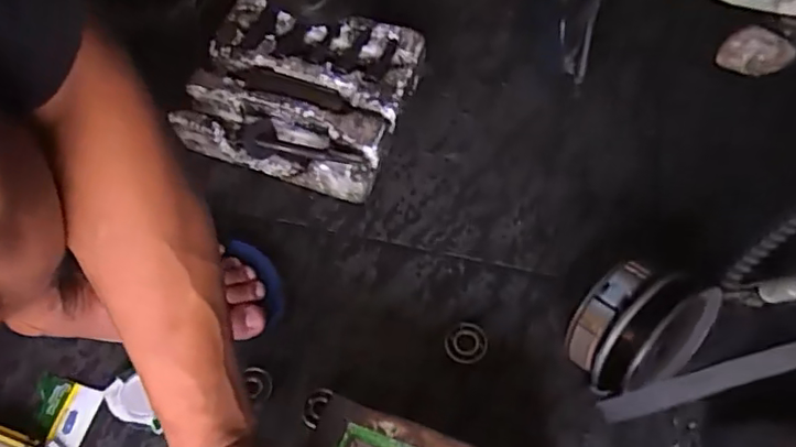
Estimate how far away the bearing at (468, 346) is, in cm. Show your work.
Endpoints: (443, 343), (488, 343)
Real span ≈ 4.1 cm
Span in the image = 488 - 443 = 45 px
Focal length ≈ 630 px
Depth = focal length × real span / span in the image = 630 × 4.1 / 45 = 57.4 cm
